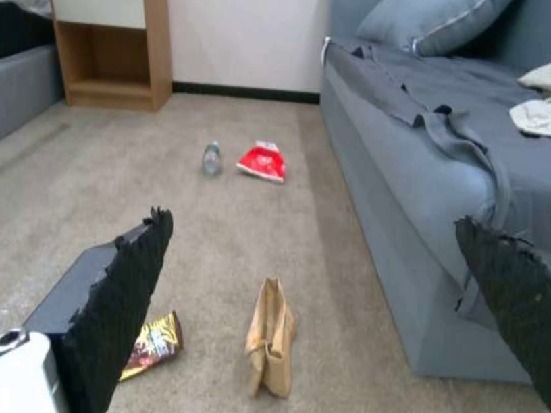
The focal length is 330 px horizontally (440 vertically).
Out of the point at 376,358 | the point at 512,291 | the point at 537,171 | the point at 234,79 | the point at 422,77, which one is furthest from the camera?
the point at 234,79

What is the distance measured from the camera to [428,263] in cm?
51.7

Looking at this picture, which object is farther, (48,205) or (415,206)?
(48,205)

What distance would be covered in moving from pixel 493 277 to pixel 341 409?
1.548 ft

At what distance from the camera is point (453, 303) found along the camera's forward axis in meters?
0.493

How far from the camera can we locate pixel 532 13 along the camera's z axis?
1.139 m

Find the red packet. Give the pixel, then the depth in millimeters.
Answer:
(262, 160), 1128 millimeters

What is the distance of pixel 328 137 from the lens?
1.502 m

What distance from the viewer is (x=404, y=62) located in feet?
3.286

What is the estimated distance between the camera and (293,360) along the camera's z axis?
0.581 metres

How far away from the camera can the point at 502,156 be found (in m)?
0.423

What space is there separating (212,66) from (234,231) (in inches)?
46.05

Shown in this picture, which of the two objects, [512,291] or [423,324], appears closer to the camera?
[512,291]

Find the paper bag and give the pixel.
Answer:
(272,336)

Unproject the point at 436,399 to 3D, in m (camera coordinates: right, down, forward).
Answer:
(0.271, 0.244, 0.536)

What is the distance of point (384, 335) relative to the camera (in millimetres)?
636

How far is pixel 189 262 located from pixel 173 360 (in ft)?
0.744

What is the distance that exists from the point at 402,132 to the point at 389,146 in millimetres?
53

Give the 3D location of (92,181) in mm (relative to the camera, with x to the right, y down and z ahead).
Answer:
(-558, -55, 1025)

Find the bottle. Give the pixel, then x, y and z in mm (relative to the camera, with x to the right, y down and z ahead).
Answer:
[211,159], at (-209, -113, 1088)
